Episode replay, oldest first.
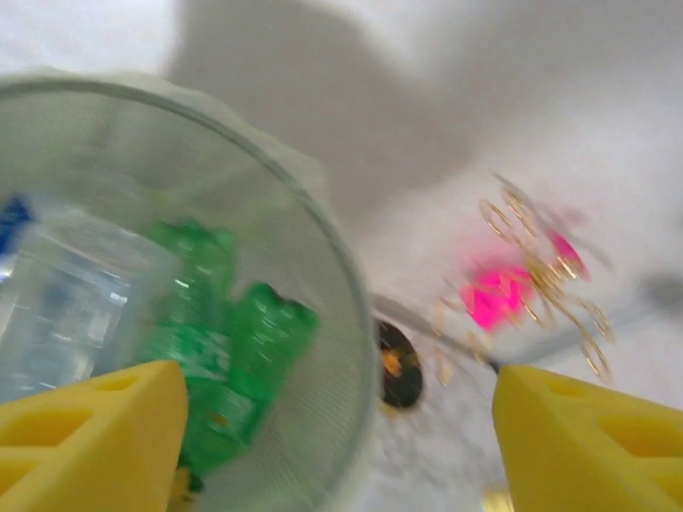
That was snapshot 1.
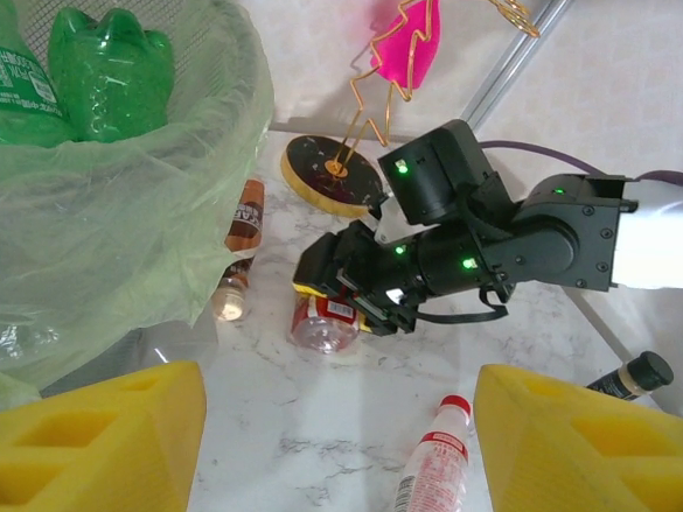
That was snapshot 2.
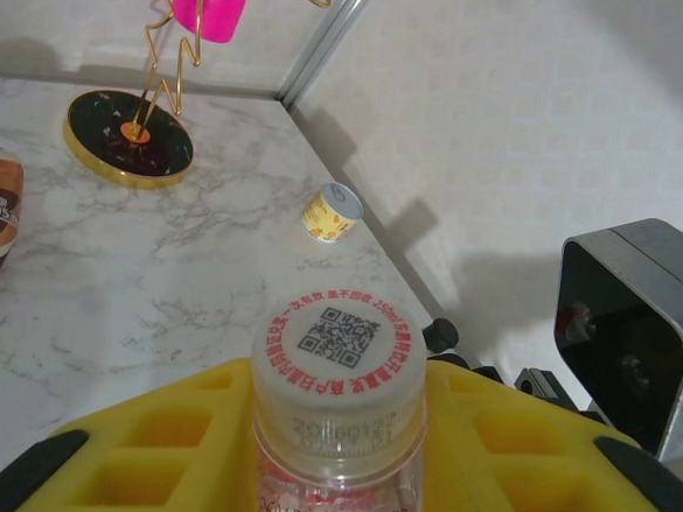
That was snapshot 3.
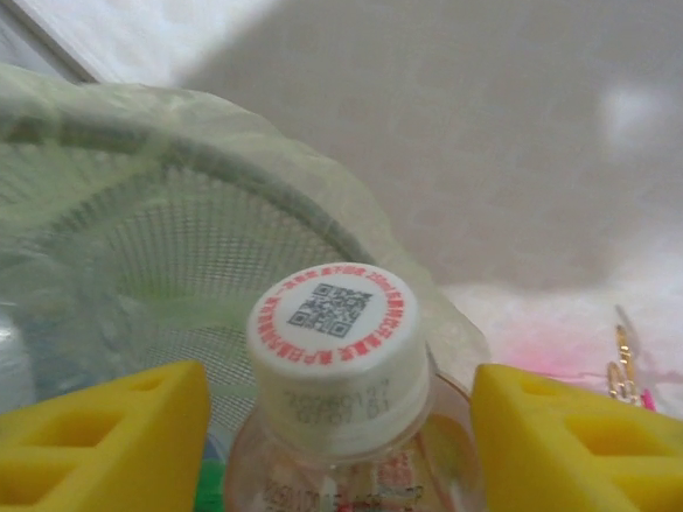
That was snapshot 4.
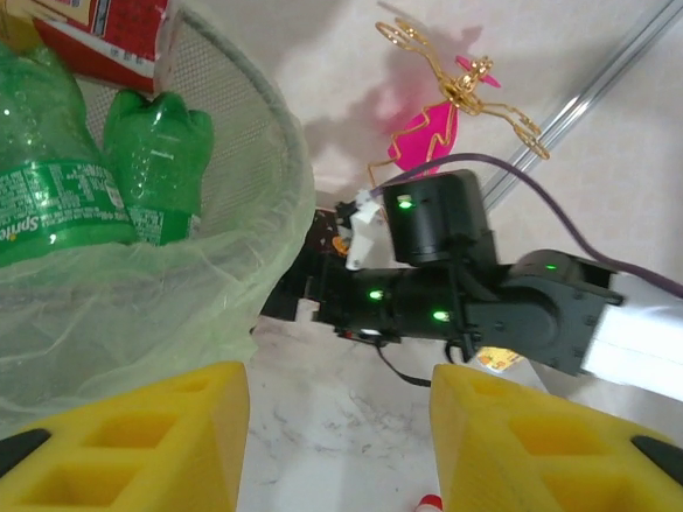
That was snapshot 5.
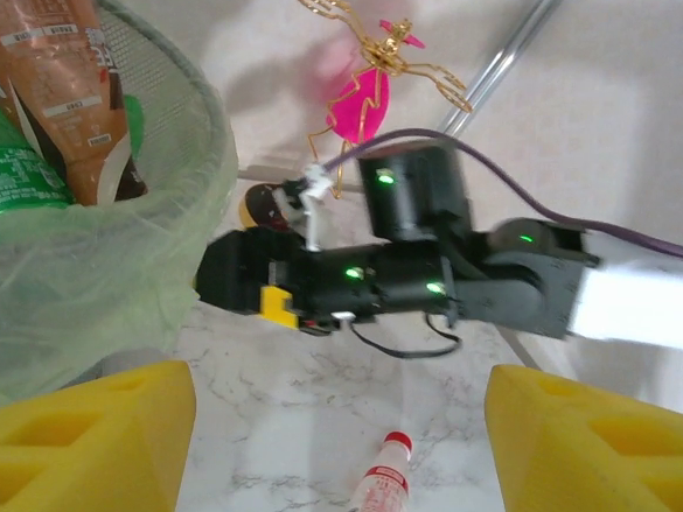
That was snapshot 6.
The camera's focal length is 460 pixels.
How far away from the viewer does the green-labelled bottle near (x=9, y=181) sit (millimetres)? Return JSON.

{"answer_mm": 201}

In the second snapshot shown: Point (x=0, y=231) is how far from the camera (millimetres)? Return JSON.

{"answer_mm": 99}

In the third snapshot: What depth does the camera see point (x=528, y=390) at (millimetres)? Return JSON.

{"answer_mm": 167}

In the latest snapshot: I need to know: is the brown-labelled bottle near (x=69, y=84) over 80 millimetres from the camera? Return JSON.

{"answer": true}

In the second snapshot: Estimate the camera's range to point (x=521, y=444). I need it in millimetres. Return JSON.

{"answer_mm": 74}

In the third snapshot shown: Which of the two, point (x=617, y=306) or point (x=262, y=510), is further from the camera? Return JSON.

{"answer": "point (x=617, y=306)"}

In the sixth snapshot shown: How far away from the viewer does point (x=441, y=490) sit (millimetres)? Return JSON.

{"answer_mm": 509}

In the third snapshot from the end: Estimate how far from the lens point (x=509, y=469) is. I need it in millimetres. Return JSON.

{"answer_mm": 77}

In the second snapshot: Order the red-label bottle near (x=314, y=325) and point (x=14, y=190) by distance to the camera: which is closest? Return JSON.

{"answer": "point (x=14, y=190)"}

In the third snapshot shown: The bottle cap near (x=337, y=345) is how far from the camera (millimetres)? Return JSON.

{"answer_mm": 80}

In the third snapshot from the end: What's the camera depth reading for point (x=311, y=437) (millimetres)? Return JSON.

{"answer_mm": 86}

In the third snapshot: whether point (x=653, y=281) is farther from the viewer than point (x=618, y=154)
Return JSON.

{"answer": false}

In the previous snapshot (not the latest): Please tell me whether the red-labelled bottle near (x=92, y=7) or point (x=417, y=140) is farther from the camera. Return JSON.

{"answer": "point (x=417, y=140)"}

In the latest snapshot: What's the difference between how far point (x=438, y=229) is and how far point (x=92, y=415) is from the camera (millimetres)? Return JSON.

{"answer_mm": 238}

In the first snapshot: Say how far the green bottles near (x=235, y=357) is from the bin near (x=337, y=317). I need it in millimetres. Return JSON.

{"answer_mm": 76}

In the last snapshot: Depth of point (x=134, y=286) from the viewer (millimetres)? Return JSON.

{"answer_mm": 167}

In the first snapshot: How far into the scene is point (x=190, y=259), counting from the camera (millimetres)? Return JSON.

{"answer_mm": 279}

